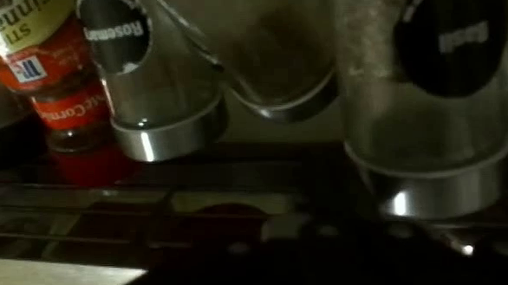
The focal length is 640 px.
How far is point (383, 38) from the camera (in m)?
0.153
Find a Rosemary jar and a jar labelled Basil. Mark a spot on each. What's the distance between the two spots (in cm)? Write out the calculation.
Rosemary jar: at (161, 71), depth ≈ 21.4 cm
Jar labelled Basil: at (430, 54), depth ≈ 14.9 cm
Offset in the image plane ≈ 6.8 cm
Depth offset = 21.4 − 14.9 = 6.5 cm
Total distance = √(offset in the image plane² + depth offset²) = √(6.8² + 6.5²) = 9.4 cm
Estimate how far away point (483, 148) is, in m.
0.162
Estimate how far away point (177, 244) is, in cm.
23.9
